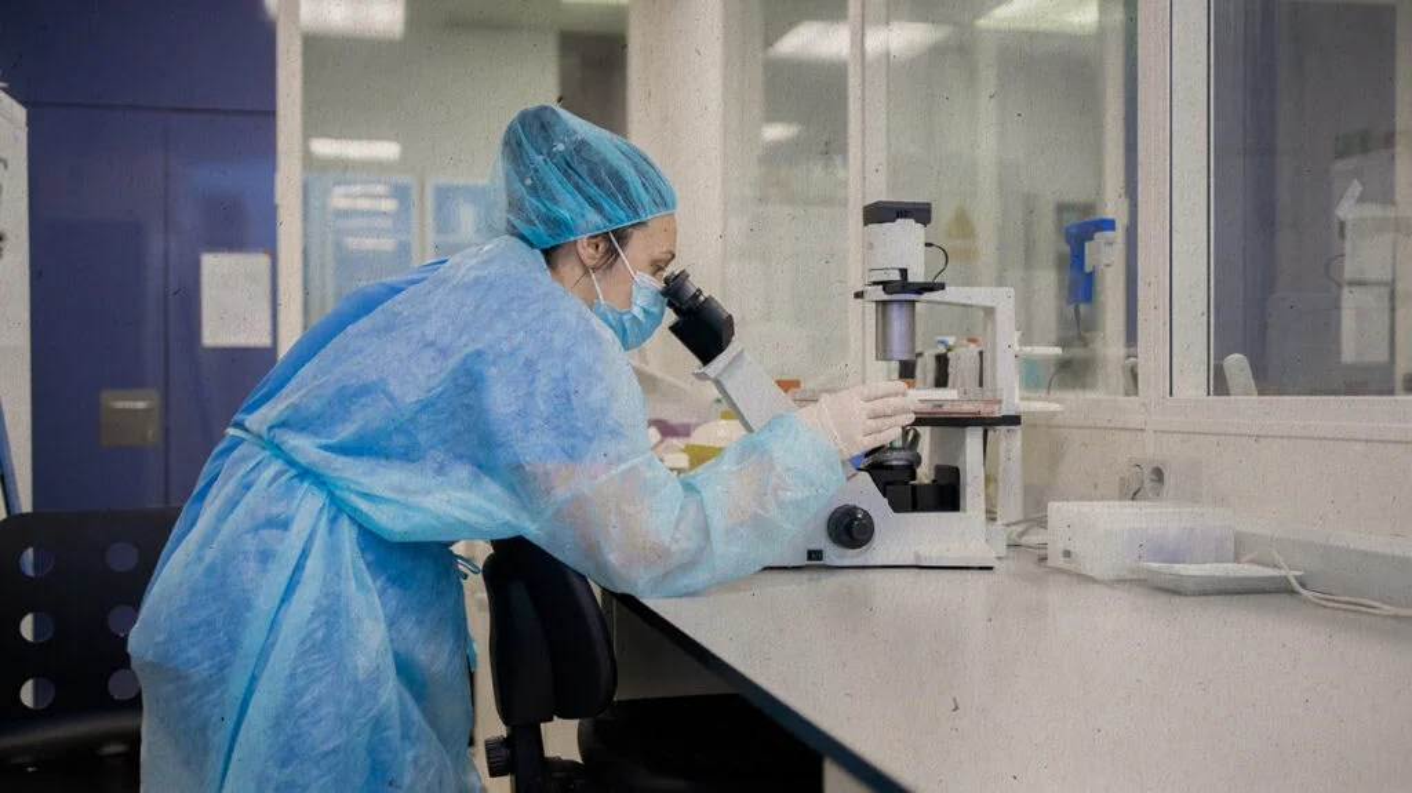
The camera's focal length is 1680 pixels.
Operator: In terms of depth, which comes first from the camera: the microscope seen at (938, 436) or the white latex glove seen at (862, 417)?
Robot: the white latex glove
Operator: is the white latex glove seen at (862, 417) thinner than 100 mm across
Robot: yes
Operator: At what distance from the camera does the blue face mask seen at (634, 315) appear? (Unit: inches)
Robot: 96.1 in
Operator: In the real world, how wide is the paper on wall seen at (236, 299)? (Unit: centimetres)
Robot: 19.5 cm
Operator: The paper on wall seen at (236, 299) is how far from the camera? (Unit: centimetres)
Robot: 472.4 cm
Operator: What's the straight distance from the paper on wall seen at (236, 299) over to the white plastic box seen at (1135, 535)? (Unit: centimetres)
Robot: 314.4 cm
